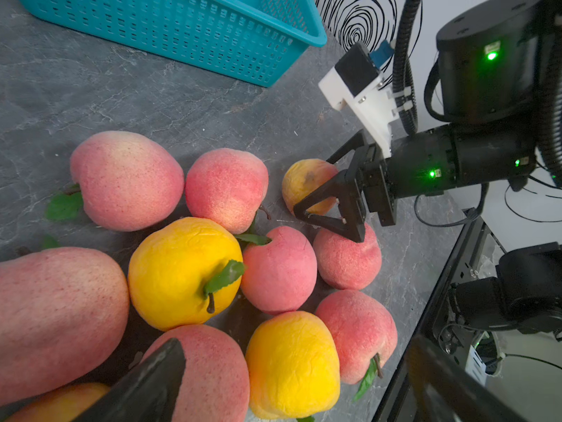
To grasp the big pink peach at pixel (281,264), the gripper must open about 3 in.
